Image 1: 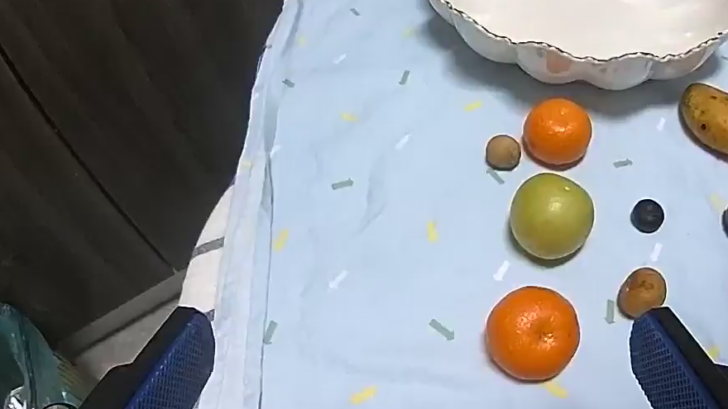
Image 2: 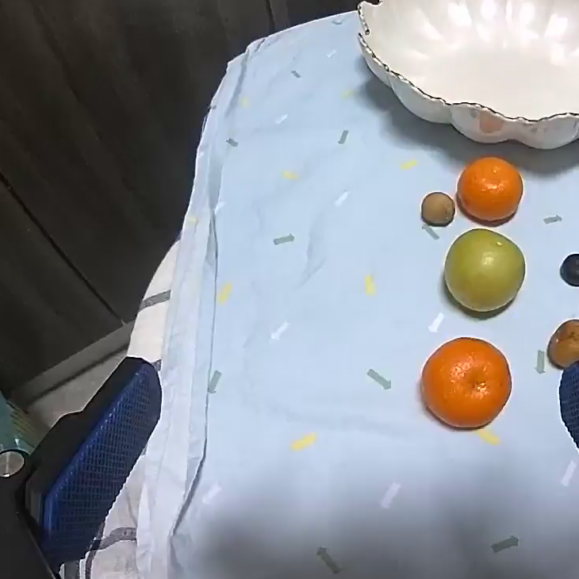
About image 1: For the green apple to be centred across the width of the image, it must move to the left.
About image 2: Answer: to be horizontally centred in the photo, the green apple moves left.
